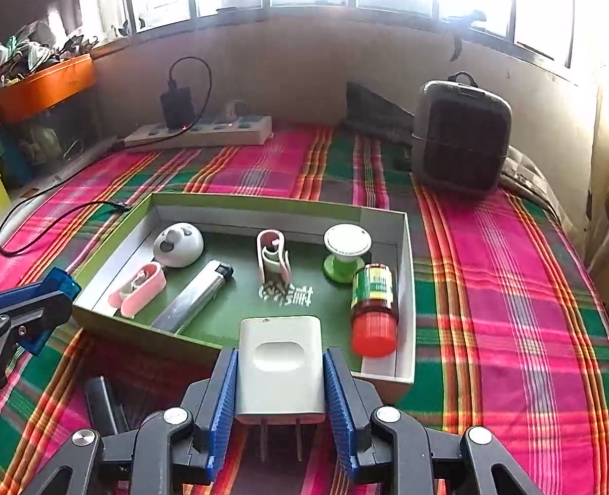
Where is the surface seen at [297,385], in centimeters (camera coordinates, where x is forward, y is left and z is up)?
(10.1, 0.2, -4.8)

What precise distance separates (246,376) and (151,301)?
151 millimetres

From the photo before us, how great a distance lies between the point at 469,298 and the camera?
8.95 inches

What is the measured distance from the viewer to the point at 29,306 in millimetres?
110

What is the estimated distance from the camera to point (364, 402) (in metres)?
0.081

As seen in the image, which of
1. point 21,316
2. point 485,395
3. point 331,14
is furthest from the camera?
point 331,14

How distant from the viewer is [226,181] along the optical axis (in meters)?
0.356

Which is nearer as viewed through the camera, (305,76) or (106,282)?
(106,282)

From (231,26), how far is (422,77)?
1.082 feet

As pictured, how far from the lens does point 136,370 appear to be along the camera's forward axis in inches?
6.91

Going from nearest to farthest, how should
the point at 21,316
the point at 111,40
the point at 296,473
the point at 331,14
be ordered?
the point at 21,316, the point at 296,473, the point at 331,14, the point at 111,40

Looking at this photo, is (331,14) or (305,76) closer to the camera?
(331,14)

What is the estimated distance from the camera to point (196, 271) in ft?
0.803

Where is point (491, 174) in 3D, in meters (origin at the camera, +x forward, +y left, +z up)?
(0.316, -0.222, 0.091)

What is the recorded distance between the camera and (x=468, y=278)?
0.245m

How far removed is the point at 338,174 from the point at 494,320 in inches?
9.71

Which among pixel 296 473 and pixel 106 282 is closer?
pixel 296 473

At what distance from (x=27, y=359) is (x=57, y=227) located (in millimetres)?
205

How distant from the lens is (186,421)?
0.224 feet

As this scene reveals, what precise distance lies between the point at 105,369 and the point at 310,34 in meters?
0.528

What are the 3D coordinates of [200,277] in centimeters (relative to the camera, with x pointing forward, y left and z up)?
(22.4, 7.8, -2.2)

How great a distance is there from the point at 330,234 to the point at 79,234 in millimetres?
286

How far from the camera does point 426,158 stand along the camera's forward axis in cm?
33.5
